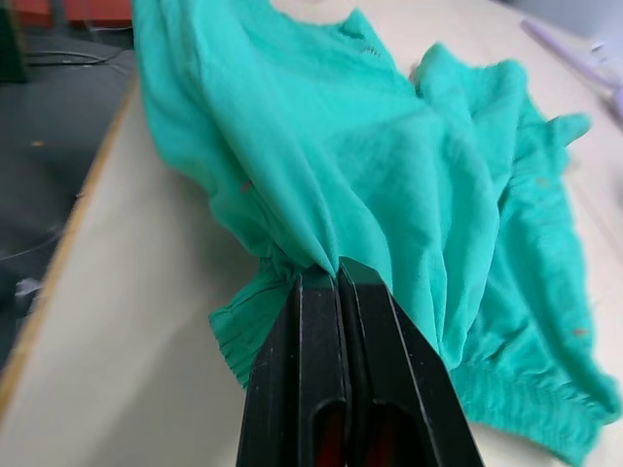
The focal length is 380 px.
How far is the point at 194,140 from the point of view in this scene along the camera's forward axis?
0.122 m

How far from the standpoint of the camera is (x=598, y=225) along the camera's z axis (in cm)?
31.5

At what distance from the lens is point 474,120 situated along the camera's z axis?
0.279m

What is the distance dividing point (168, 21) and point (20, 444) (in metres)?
0.145

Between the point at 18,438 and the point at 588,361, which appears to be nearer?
the point at 18,438

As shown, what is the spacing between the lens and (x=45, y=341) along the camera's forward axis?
12.7 cm

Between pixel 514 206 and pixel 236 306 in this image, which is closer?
pixel 236 306

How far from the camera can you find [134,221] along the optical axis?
0.162m

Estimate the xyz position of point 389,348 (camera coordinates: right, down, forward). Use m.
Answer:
(0.013, 0.020, 0.064)

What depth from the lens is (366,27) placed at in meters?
0.315

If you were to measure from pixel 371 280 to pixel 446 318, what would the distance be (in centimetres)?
8.4

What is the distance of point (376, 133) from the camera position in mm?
170

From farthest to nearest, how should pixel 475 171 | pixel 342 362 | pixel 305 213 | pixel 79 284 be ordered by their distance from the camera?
pixel 475 171 → pixel 79 284 → pixel 305 213 → pixel 342 362

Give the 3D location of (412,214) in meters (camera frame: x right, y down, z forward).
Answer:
(0.036, -0.005, 0.139)

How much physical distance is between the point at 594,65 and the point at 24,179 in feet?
3.730

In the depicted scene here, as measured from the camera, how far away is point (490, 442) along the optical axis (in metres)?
0.149

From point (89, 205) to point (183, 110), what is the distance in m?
0.067

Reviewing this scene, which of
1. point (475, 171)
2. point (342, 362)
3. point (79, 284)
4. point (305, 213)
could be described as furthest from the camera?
point (475, 171)

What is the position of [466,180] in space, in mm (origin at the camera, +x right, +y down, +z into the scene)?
(78, -24, 192)

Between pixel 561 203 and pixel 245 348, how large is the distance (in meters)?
0.245

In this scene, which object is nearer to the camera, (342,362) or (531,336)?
(342,362)

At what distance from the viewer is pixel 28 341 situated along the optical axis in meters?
0.121

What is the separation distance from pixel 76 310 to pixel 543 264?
0.714 feet
